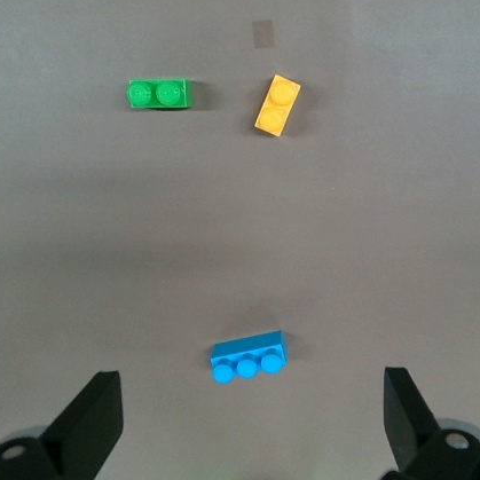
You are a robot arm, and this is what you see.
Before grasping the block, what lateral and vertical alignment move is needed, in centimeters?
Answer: Right 0.5 centimetres, then up 14.8 centimetres.
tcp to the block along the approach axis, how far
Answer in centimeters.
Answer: About 34.3 centimetres.
